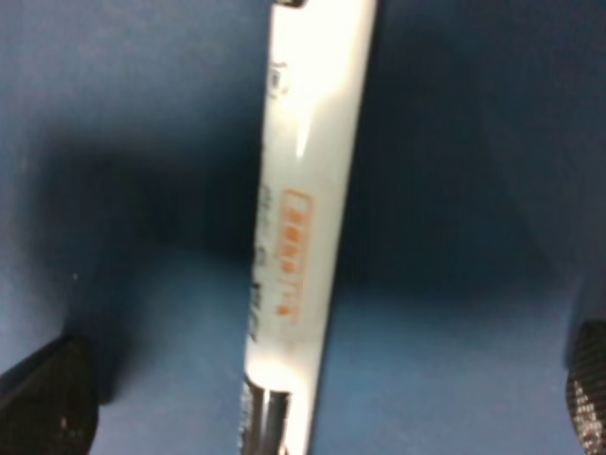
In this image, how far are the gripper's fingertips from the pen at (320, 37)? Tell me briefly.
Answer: 70 millimeters away.
